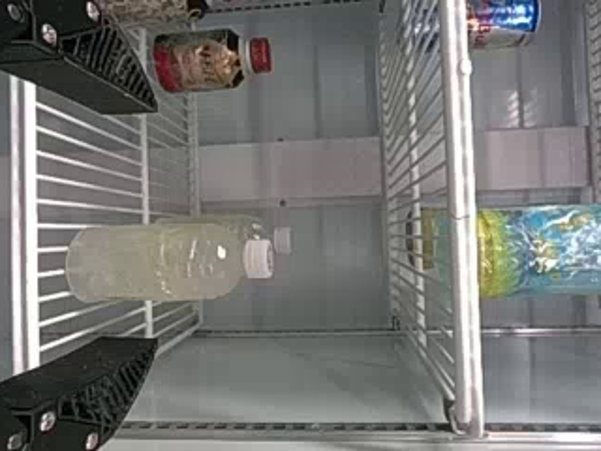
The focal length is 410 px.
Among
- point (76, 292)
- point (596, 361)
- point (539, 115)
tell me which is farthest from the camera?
point (539, 115)

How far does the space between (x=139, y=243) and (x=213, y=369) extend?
190 mm

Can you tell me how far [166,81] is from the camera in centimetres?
45.8

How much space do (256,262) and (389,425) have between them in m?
0.150

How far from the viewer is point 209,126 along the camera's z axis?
62.7 cm

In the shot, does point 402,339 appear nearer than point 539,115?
Yes

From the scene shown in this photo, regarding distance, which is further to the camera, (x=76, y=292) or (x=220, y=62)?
(x=220, y=62)

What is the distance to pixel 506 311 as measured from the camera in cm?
56.8

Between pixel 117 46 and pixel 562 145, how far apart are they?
590mm

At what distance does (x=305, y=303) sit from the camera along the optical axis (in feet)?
1.951

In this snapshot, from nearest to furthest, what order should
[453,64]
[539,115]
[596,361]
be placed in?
[453,64], [596,361], [539,115]

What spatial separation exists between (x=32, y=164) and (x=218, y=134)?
37.2 centimetres

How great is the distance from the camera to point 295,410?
322 millimetres

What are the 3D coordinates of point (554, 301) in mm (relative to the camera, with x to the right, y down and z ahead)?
(356, 107, 565)

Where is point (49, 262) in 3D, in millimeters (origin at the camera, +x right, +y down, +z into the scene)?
(-350, 51, 569)

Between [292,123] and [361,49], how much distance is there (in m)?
0.150

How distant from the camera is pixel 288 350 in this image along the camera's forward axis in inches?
19.33

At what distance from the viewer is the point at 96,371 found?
5.48 inches

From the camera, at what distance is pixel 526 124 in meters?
0.578

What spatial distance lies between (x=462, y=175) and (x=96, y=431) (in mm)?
217

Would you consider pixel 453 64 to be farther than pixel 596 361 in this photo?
No

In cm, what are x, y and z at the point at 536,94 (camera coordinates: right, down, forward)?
(33.9, -18.8, 58.0)

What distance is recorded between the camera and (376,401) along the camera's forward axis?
1.105 ft
